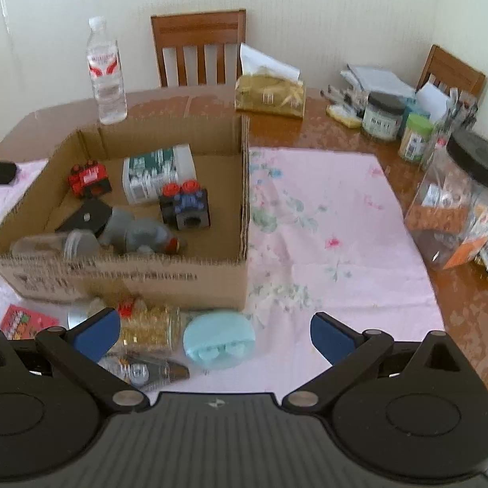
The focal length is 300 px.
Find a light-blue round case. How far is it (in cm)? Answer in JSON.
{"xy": [218, 339], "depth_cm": 22.9}
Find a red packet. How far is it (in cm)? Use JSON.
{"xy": [24, 321], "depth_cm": 25.3}
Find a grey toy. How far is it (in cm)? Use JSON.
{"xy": [139, 234], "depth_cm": 24.8}
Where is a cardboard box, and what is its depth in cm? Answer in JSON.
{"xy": [131, 277], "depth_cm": 22.4}
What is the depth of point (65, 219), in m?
0.333
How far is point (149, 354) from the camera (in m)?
0.234
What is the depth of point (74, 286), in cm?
24.5
